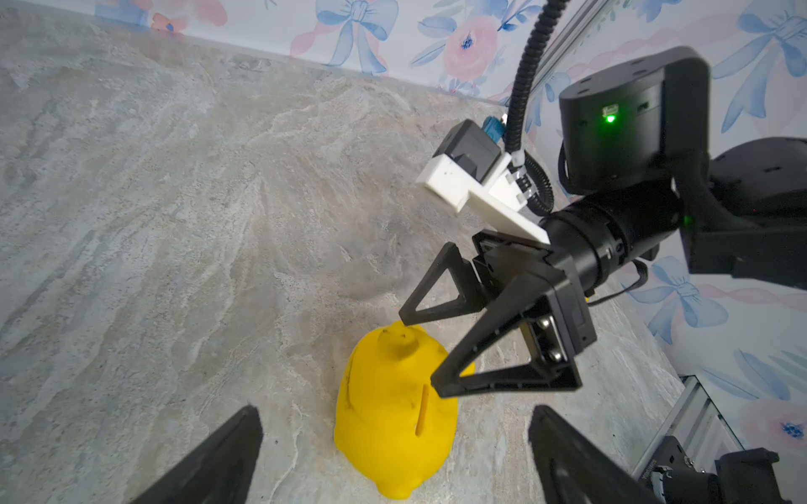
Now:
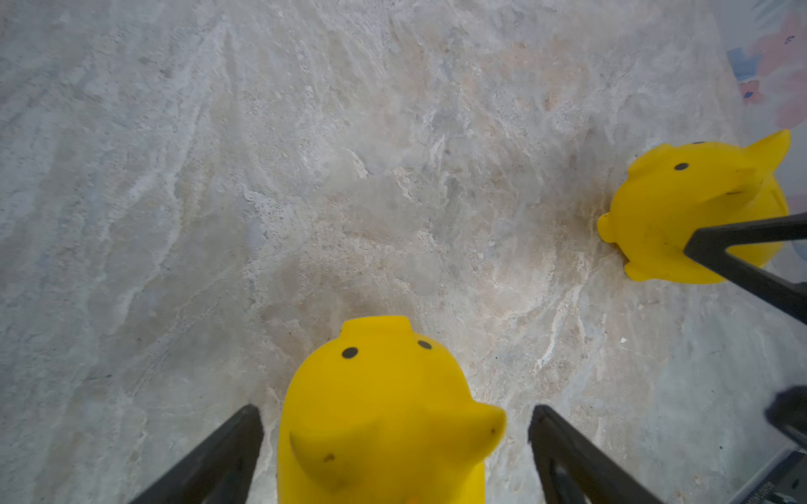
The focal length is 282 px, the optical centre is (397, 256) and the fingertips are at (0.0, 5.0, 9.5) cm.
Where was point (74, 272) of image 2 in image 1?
[163, 328]
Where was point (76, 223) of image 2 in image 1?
[166, 297]
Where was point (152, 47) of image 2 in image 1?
[217, 191]
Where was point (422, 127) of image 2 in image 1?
[381, 230]
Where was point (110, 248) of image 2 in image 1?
[188, 312]
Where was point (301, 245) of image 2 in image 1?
[311, 305]
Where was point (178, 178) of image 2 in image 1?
[232, 266]
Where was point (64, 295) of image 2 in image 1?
[156, 344]
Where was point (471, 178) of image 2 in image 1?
[415, 258]
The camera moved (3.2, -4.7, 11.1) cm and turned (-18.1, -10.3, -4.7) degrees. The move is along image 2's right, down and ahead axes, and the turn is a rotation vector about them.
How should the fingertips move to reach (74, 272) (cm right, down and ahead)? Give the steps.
Match in image 1: (163, 328)
Lens distortion: small
Without the rotation = (163, 328) rotated by (18.1, 10.3, 4.7) degrees = (240, 219)
Disparity in x = 240 − 74 = 166 px
Pixels from centre = 240 − 397 = -157 px
Depth = (focal length × move right − pixels from centre × move ahead) ÷ disparity = (282 × 3.2 − (-157) × 11.1) ÷ 166 = (902.4 − (-1742.7)) ÷ 166 = 2645.1 ÷ 166 = 15.9 cm
Right of the camera = (x − centre x) × depth ÷ focal length = (74 − 397) × 15.9 ÷ 282 = -18.2 cm
Down from the camera = (y − centre y) × depth ÷ focal length = (272 − 256) × 15.9 ÷ 282 = 0.9 cm
Offset = (right, down, depth) − fingertips = (-18.2, 0.9, 15.9) − (0.0, 5.0, 9.5) = (-18.2, -4.1, 6.4) cm
If I closed now, would that point be between the fingertips? no
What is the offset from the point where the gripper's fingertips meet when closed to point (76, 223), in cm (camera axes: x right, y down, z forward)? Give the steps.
Match in image 1: (166, 297)
Lens distortion: small
Without the rotation = (166, 297) rotated by (18.1, 10.3, 4.7) degrees = (239, 192)
Disparity in x = 239 − 76 = 163 px
Pixels from centre = 239 − 397 = -158 px
Depth = (focal length × move right − pixels from centre × move ahead) ÷ disparity = (282 × 3.2 − (-158) × 11.1) ÷ 163 = (902.4 − (-1753.8)) ÷ 163 = 2656.2 ÷ 163 = 16.3 cm
Right of the camera = (x − centre x) × depth ÷ focal length = (76 − 397) × 16.3 ÷ 282 = -18.6 cm
Down from the camera = (y − centre y) × depth ÷ focal length = (223 − 256) × 16.3 ÷ 282 = -1.9 cm
Offset = (right, down, depth) − fingertips = (-18.6, -1.9, 16.3) − (0.0, 5.0, 9.5) = (-18.6, -6.9, 6.8) cm
If I closed now, would that point be between the fingertips? no
